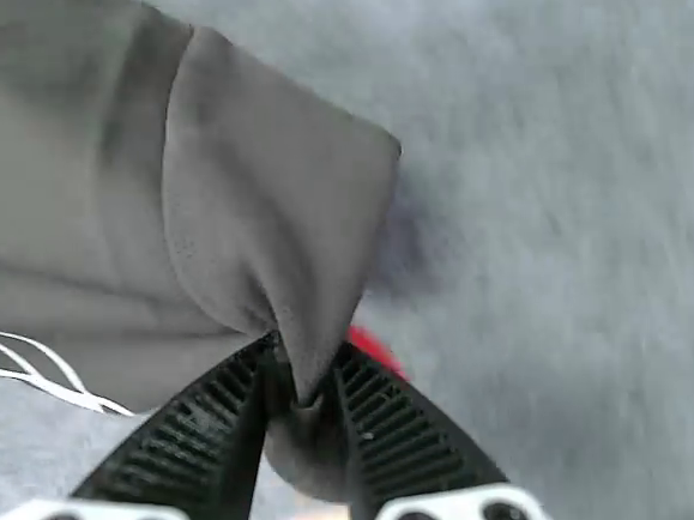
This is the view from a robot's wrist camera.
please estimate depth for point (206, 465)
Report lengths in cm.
8.5 centimetres
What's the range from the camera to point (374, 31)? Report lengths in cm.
23.0 centimetres
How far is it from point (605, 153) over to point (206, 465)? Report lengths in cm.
21.7 centimetres
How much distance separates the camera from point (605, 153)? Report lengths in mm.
239 millimetres
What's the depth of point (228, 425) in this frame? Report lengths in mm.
94 millimetres
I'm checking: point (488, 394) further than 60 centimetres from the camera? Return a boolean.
false
